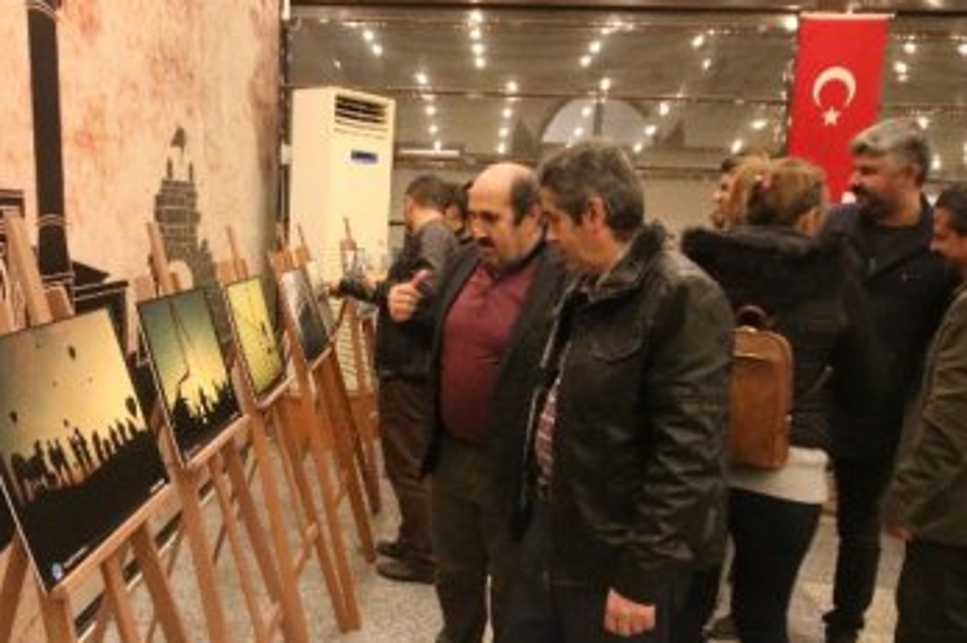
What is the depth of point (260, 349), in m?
2.783
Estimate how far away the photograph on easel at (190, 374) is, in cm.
214.7
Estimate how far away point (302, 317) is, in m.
3.337
